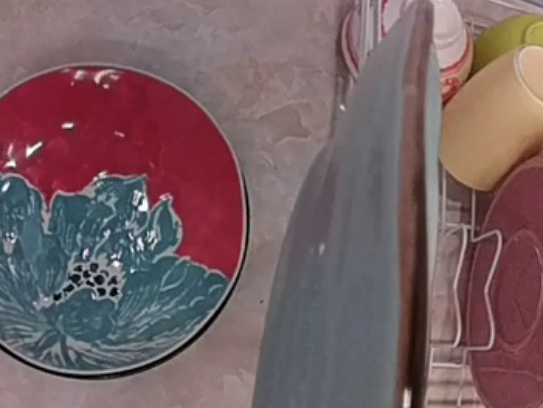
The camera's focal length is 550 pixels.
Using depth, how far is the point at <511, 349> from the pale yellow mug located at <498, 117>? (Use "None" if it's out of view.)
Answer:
About 15.1cm
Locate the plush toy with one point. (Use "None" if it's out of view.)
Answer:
None
